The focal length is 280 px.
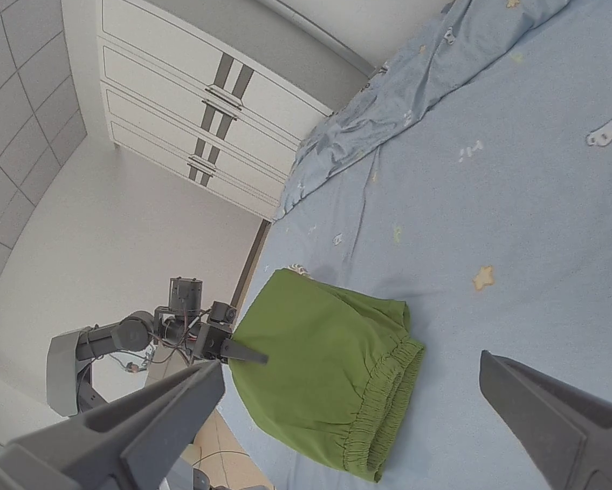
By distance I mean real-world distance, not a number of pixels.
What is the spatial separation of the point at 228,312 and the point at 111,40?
185.2 cm

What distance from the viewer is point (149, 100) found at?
1.664m

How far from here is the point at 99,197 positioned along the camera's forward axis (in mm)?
3201

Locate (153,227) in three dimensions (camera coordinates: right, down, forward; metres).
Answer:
(-1.969, -0.204, 3.428)

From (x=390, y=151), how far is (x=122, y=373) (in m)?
3.693

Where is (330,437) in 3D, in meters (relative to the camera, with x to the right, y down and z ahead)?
(0.024, 0.237, 0.307)

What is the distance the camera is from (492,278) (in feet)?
0.975

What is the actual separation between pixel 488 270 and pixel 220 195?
2.602 metres

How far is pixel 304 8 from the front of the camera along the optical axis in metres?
1.308

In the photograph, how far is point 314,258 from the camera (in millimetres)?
821

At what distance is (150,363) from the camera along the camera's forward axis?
9.849ft

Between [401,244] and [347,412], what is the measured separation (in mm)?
299

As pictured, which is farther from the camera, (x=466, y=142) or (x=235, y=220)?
(x=235, y=220)

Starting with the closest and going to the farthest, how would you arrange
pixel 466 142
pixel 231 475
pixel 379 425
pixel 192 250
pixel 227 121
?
pixel 379 425 < pixel 466 142 < pixel 227 121 < pixel 231 475 < pixel 192 250

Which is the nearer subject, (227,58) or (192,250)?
(227,58)

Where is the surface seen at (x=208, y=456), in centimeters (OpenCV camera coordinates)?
(-112.9, 231.8, 263.6)

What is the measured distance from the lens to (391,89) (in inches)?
28.06

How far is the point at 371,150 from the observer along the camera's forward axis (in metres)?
0.785

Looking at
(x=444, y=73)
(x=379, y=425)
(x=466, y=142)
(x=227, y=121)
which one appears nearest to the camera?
(x=379, y=425)

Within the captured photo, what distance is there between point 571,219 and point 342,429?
0.366m

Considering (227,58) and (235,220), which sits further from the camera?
(235,220)

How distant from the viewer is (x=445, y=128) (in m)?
0.504

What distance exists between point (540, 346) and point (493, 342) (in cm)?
5.7
